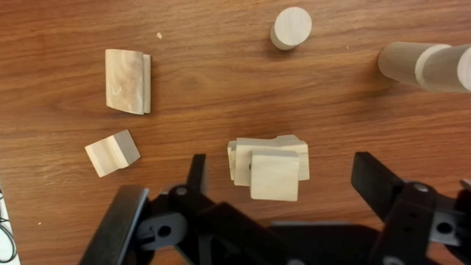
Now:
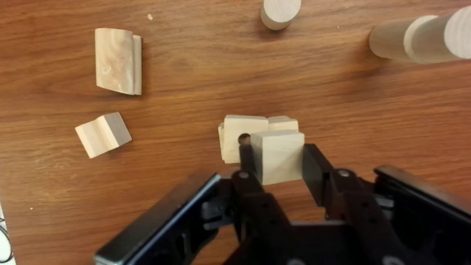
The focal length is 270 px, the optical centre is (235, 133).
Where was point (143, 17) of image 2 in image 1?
[153, 35]
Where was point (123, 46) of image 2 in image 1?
[133, 67]
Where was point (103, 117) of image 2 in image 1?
[112, 136]
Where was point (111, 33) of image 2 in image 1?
[121, 54]
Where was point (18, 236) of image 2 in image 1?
[26, 250]
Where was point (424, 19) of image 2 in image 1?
[436, 48]
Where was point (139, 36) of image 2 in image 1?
[148, 55]
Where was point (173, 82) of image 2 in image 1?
[182, 100]
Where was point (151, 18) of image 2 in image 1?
[160, 37]
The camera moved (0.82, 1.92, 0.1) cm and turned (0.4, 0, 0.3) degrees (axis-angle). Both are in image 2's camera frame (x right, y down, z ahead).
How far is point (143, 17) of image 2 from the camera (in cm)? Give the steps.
Match in image 1: (153, 35)
Lens distortion: small
Corrected for the turn = (153, 35) rotated by (-0.4, 0, -0.3) degrees = (153, 38)
Disparity in y = 38 - 17 = 21 px
Pixels from centre = 38 - 133 = -95 px
Depth = (focal length * move down - pixels from centre * move ahead) / disparity = (270 * 1.92 - (-95) * 0.1) / 21 = (518.4 - (-9.5)) / 21 = 527.9 / 21 = 25.1 cm
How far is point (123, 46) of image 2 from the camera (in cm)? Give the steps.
Match in image 1: (133, 67)
Lens distortion: small
Corrected for the turn = (133, 67) rotated by (-0.4, 0, -0.3) degrees = (133, 70)
Disparity in y = 70 - 46 = 24 px
Pixels from centre = 70 - 133 = -63 px
Depth = (focal length * move down - pixels from centre * move ahead) / disparity = (270 * 1.92 - (-63) * 0.1) / 24 = (518.4 - (-6.3)) / 24 = 524.7 / 24 = 21.9 cm
